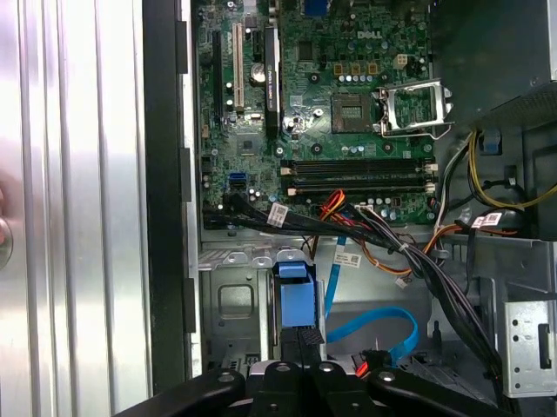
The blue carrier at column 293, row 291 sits 21.9 cm from the camera.
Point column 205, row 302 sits 36.7 cm from the camera.
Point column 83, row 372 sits 36.6 cm from the camera.
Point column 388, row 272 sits 35.9 cm from the camera.
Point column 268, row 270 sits 22.1 cm from the camera.
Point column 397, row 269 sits 37.5 cm from the camera.
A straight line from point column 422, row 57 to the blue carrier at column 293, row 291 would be 30.2 cm long.
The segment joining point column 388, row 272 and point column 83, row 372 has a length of 34.1 cm.
